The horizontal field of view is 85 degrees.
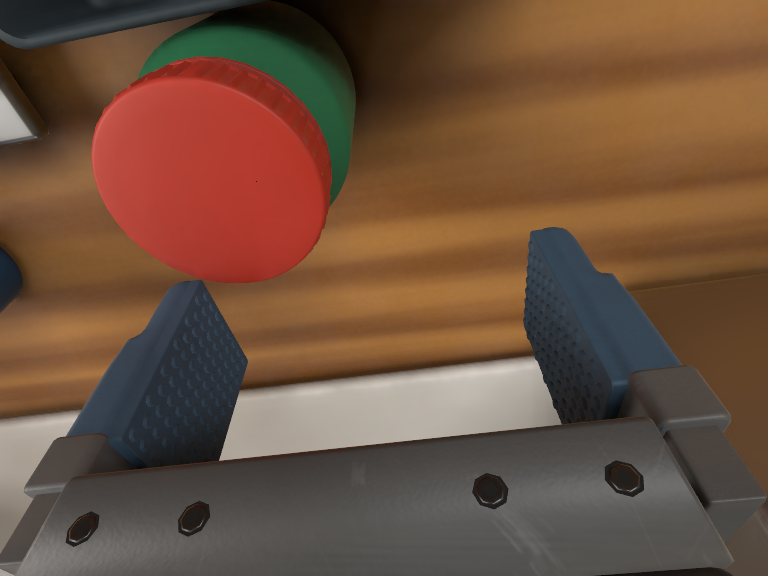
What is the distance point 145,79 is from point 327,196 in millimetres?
46

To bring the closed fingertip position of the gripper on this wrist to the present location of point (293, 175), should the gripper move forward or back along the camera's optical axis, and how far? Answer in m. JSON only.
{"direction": "back", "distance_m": 0.029}

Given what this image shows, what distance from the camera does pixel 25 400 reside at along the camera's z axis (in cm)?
30.9

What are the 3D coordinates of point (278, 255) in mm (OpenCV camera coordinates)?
(-30, -9, 117)

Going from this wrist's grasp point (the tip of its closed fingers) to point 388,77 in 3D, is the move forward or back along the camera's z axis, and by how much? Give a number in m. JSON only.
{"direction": "forward", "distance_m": 0.041}

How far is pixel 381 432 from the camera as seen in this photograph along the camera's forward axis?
12.74 inches

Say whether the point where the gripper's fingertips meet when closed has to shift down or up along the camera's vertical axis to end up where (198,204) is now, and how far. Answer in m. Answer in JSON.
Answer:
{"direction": "up", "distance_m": 0.026}

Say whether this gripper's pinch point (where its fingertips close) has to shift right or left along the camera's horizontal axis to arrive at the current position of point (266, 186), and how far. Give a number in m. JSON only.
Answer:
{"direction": "left", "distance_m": 0.025}

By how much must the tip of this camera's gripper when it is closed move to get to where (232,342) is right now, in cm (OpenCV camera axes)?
(-4.6, 1.3, 0.5)

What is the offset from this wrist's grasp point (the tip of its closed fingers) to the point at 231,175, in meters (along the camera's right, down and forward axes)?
(-0.033, -0.032, -0.030)

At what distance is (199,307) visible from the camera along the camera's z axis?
0.394 feet

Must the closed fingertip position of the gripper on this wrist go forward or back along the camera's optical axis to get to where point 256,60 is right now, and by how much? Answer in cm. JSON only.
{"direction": "back", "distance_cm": 2.3}

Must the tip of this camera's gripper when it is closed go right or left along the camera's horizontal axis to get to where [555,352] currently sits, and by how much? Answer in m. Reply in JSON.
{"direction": "right", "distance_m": 0.047}

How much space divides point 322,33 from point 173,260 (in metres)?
0.096

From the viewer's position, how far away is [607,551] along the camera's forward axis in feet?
0.165

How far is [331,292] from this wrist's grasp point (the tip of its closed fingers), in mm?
119

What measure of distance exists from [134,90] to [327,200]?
0.049 m

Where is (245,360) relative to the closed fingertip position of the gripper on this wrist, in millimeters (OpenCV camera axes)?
(-44, 20, 12)

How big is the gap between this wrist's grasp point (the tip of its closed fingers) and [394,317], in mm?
131

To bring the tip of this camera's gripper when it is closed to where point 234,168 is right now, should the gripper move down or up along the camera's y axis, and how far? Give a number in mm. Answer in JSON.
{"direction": "up", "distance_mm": 33}
